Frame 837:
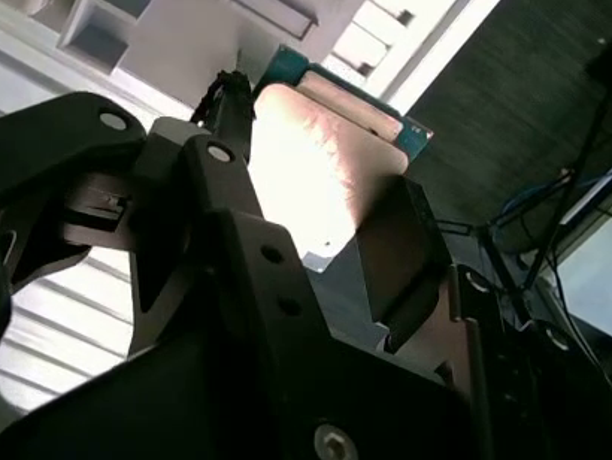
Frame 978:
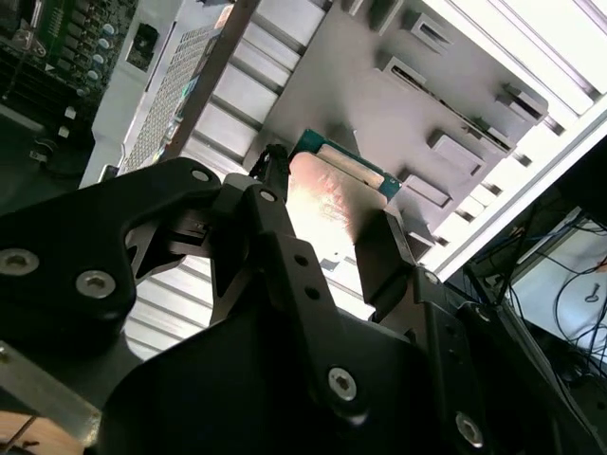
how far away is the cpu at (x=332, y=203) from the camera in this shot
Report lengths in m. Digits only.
0.153
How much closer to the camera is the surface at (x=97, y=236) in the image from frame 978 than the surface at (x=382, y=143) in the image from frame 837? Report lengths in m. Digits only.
0.075
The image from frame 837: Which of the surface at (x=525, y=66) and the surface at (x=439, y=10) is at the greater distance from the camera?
surface at (x=525, y=66)
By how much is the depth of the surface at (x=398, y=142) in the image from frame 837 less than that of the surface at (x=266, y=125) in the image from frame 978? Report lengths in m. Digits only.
0.204
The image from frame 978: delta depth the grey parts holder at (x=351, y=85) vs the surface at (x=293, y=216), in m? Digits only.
0.179
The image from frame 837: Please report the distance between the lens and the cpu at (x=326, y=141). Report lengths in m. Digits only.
0.148
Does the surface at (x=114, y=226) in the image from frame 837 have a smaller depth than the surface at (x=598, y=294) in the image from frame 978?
yes
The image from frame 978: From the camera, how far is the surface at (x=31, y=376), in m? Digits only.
0.061
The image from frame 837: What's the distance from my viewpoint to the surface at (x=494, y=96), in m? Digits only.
1.280
